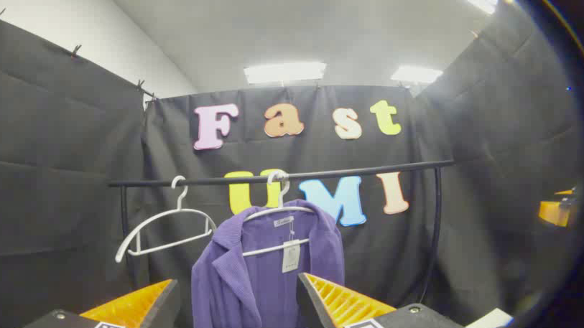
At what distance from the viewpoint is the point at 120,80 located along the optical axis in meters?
1.13

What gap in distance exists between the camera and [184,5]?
5.294ft

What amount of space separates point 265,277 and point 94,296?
913 millimetres

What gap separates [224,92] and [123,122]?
2.410 feet

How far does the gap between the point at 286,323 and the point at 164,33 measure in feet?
9.93

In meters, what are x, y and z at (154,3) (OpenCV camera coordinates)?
(-1.209, -1.876, 1.432)

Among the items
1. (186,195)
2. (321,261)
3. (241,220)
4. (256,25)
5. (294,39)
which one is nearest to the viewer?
(241,220)

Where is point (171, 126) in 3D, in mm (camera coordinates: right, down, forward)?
(-795, -292, 1361)

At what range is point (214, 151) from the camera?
4.449ft

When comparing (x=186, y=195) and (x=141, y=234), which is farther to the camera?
(x=186, y=195)

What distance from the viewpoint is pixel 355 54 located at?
119.59 inches

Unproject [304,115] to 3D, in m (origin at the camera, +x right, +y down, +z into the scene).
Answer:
(0.094, -0.354, 1.479)

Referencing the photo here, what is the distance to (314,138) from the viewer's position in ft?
4.69

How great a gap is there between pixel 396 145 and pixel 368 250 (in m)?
0.77

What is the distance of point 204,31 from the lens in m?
2.15

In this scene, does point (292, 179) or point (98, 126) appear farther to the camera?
point (98, 126)

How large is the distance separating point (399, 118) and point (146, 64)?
92.74 inches

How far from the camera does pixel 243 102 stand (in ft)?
4.85

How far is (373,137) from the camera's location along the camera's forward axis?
1.44 m

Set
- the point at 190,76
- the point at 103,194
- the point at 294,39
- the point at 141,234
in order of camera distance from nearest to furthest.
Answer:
the point at 103,194, the point at 141,234, the point at 294,39, the point at 190,76

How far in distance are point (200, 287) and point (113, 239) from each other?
0.88 metres

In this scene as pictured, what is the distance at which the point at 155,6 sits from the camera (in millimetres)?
1483

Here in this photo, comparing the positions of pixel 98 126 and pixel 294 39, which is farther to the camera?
pixel 294 39
